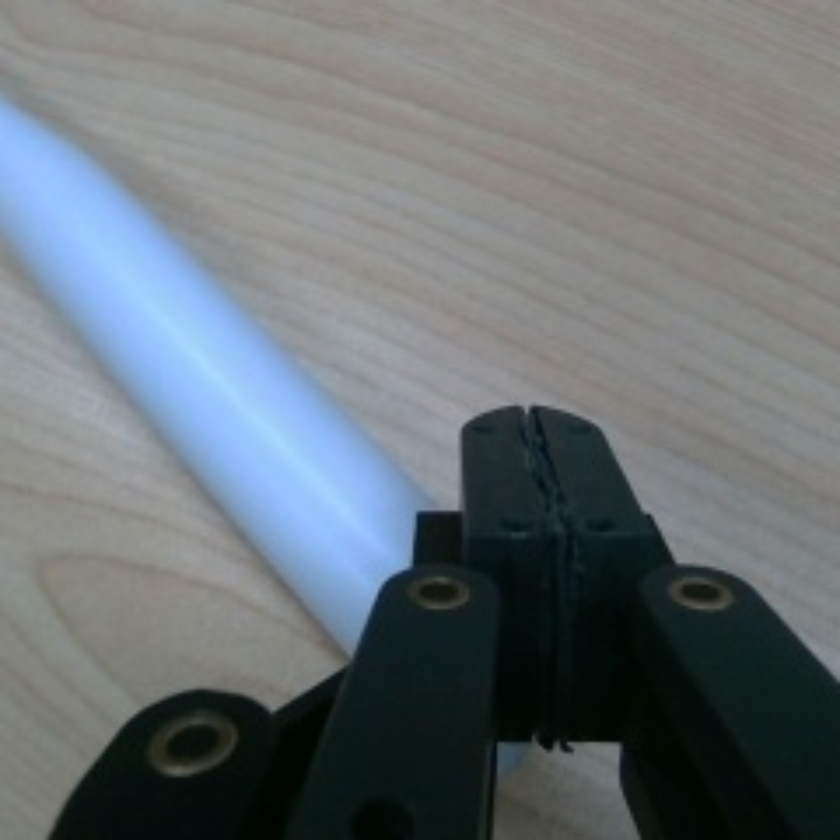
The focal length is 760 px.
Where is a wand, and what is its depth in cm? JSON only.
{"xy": [176, 351], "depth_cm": 13.2}
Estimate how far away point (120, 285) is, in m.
0.137
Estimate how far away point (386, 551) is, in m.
0.096
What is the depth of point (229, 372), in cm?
13.0
